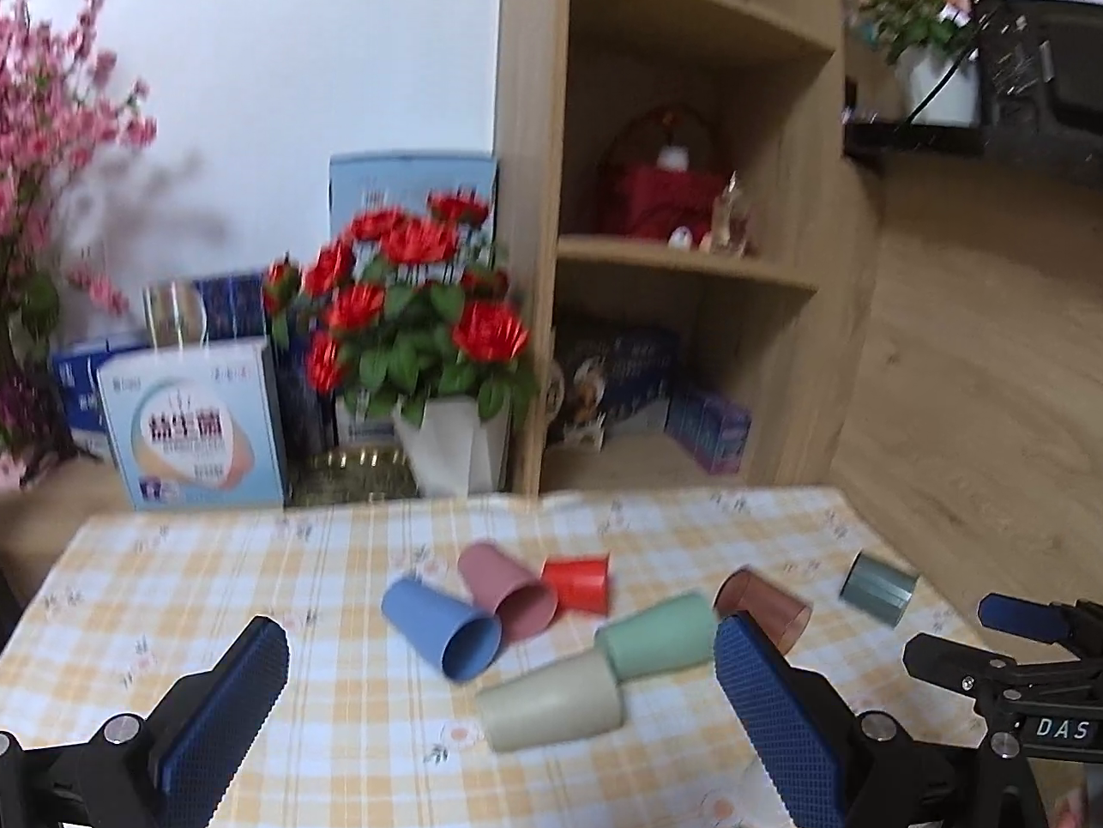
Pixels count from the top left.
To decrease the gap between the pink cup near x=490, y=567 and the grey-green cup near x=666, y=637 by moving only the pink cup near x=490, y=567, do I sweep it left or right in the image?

right

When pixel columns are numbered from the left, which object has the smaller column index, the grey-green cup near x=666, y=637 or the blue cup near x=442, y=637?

the blue cup

